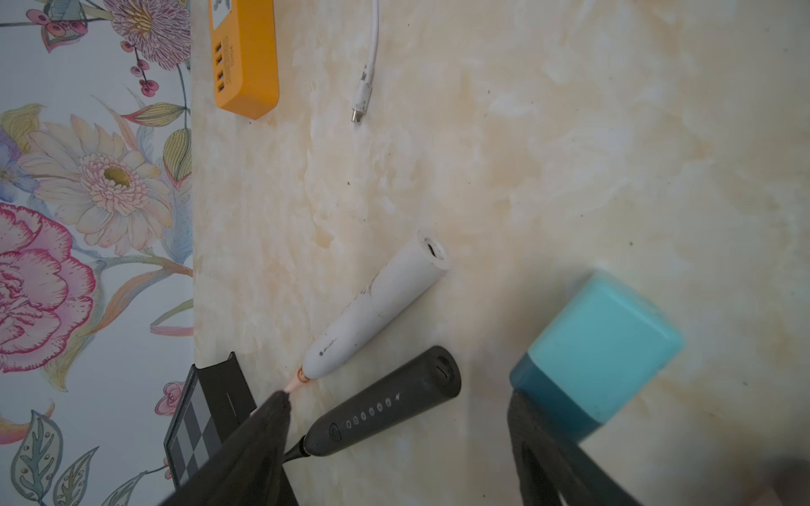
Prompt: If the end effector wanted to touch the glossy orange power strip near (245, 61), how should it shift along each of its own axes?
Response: left: 12.0 centimeters, up: 10.8 centimeters and forward: 19.3 centimeters

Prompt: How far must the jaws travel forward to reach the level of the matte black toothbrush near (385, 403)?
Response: 3.8 centimeters

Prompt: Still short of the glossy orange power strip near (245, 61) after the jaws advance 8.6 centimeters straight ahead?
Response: yes

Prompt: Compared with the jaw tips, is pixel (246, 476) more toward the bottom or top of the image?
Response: bottom

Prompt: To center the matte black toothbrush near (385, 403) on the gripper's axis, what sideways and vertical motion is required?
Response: left: 0.8 centimeters and down: 5.1 centimeters

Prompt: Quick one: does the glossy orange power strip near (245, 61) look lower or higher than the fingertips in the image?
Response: higher

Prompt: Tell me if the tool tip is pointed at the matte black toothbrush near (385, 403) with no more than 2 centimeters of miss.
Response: no

